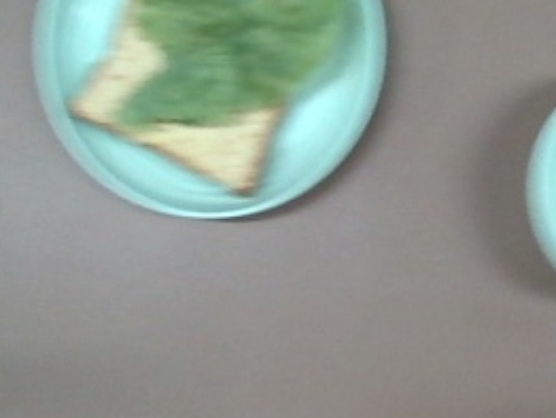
depth reading for point (217, 283) - 51.6cm
point (217, 283) distance from point (257, 329) - 3.8cm
point (406, 13) distance from viewpoint - 50.3cm
depth at point (334, 49) - 49.6cm
point (257, 329) camera depth - 51.1cm
